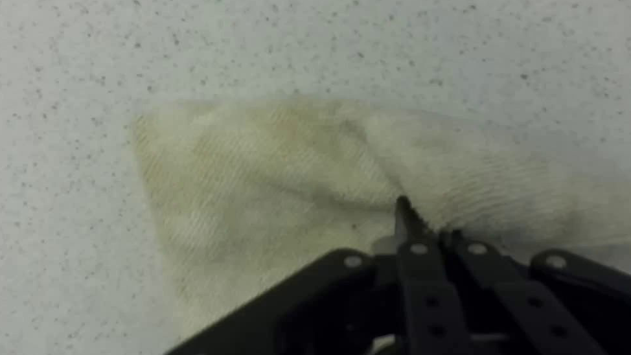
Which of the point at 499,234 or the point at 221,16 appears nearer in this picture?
the point at 499,234

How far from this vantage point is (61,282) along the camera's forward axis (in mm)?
252

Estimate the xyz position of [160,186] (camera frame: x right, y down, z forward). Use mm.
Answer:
(-67, 4, 209)

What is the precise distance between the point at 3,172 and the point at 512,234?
0.232m

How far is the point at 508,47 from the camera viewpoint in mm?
183

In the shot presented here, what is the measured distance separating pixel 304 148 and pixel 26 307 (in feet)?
0.606

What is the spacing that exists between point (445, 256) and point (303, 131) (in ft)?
0.261

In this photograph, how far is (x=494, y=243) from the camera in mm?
155

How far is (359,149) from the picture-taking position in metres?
0.180

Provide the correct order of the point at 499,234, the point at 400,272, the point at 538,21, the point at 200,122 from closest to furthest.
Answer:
the point at 400,272 < the point at 499,234 < the point at 538,21 < the point at 200,122

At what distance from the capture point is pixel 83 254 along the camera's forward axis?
0.244 metres

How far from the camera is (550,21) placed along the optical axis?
178mm

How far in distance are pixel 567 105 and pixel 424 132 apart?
0.212ft

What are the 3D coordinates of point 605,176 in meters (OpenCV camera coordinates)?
(0.120, 0.000, 0.193)

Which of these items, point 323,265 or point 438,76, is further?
point 438,76

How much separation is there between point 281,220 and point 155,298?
0.091 m

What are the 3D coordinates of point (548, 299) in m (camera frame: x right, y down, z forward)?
(0.048, 0.025, 0.098)

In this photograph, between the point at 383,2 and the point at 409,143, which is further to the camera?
the point at 383,2

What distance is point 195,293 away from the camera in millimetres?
221

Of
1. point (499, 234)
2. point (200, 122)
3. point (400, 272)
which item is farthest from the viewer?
point (200, 122)

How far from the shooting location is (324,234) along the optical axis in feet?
0.657

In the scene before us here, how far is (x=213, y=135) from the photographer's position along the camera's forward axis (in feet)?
0.645

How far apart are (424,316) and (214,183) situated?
0.125 m
